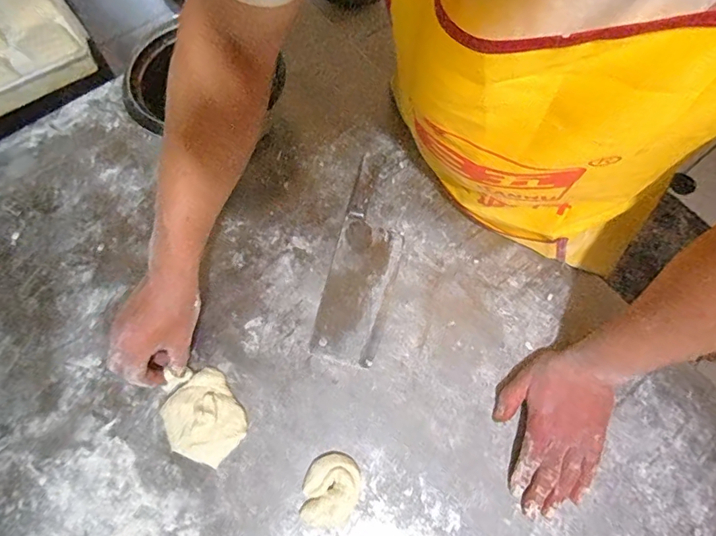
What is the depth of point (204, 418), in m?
0.45
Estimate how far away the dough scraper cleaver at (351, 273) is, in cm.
53.3
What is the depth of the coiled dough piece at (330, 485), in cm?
44.7
